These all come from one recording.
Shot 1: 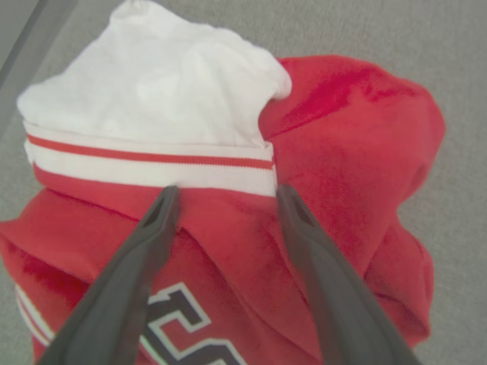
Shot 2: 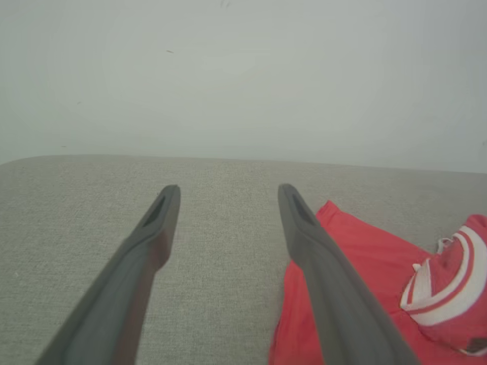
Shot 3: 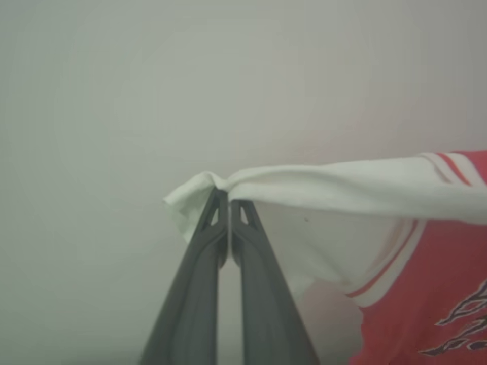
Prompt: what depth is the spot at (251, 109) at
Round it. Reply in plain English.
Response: Close to 27 centimetres.

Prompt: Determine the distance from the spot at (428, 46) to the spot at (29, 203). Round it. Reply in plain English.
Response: 52 centimetres or so.

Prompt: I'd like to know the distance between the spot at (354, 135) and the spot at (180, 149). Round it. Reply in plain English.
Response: Looks like 20 centimetres.

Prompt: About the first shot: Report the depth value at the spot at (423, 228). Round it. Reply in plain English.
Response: That's 15 centimetres.

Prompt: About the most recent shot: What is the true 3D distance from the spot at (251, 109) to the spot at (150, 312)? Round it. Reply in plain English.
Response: roughly 36 centimetres

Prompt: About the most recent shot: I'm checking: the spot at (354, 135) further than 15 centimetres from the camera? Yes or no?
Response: yes

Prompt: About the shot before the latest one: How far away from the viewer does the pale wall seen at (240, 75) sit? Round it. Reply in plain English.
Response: Close to 53 centimetres.

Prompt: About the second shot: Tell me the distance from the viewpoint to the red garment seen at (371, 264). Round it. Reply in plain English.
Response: 26 centimetres from the camera.

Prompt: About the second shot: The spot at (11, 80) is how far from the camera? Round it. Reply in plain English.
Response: 49 centimetres, roughly.

